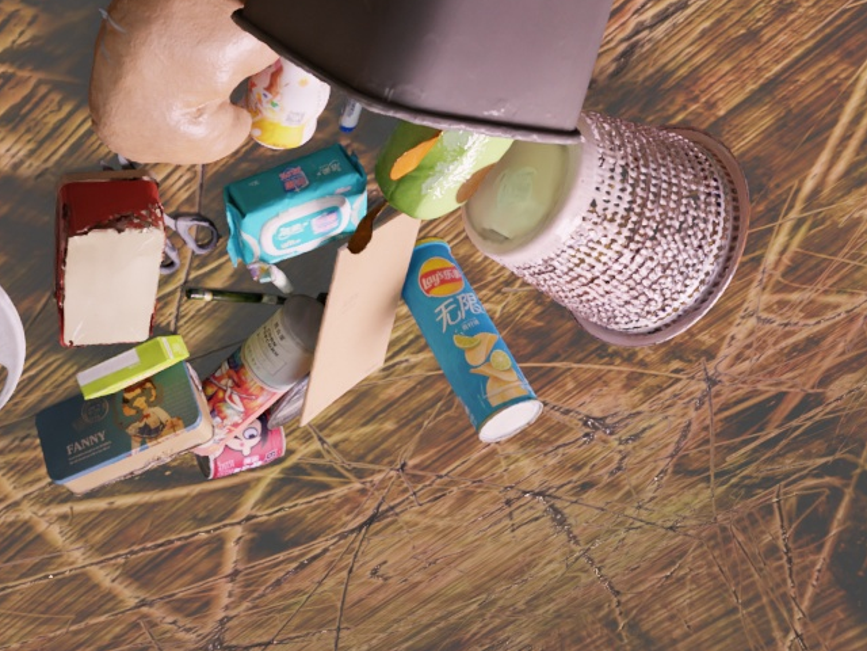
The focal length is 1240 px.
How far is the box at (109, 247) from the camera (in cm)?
104.5
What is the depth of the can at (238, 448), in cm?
142.6
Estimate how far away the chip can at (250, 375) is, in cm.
129.8
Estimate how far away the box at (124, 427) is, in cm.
127.3
